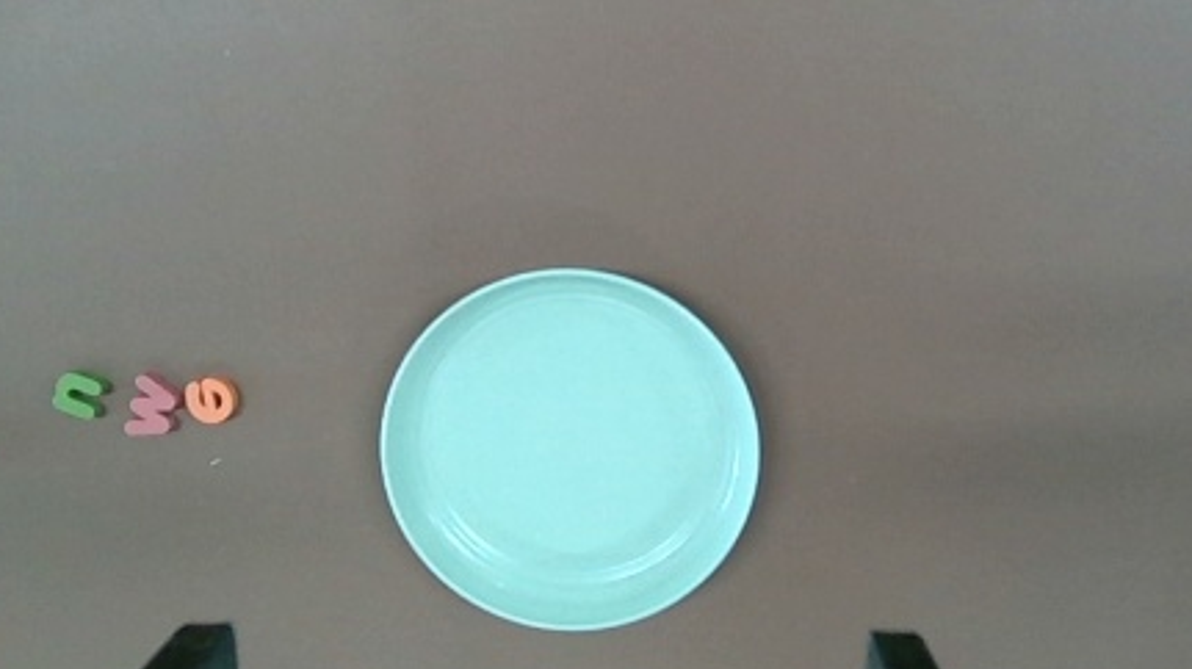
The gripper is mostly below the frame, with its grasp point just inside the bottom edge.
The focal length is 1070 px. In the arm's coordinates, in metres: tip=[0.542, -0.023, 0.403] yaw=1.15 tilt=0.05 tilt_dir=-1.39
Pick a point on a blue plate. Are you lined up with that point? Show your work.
Blue plate: pixel (565, 435)
Spot straight below the gripper: (637, 267)
Gap right in the picture ≈ -0.040 m
Gap up in the picture ≈ -0.091 m
Picture right, in the arm's axes = (cos(yaw), sin(yaw)) = (cos(1.15), sin(1.15)) = (0.408, 0.913)
Picture up, in the arm's axes = (-sin(yaw), cos(yaw)) = (-0.913, 0.408)
Move = gap right × picture right + gap up × picture up = -0.040 × (0.408, 0.913) + (-0.091) × (-0.913, 0.408) = (0.067, -0.074) m
New position = tip + move = (0.542, -0.023) + (0.067, -0.074) = (0.609, -0.097) m
Length of the move = √(0.067² + (-0.074)²) = 0.100 m
Lined up (within 0.02 m)? 0.100 ≥ 0.02, so no
